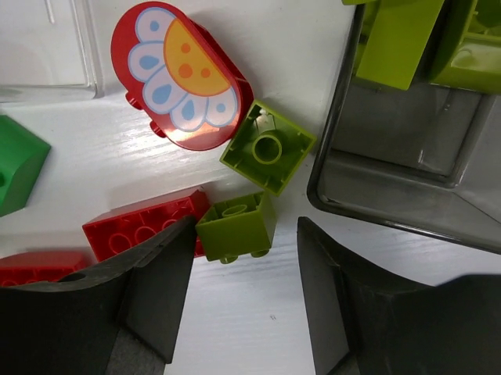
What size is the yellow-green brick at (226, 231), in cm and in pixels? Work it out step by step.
True span ≈ 3.9 cm
Edges: (200, 238), (275, 219)
Apparent span = √((275 - 200)² + (238 - 219)²) = 77 px
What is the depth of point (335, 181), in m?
0.12
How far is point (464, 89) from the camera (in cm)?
13.2
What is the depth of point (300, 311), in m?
0.18
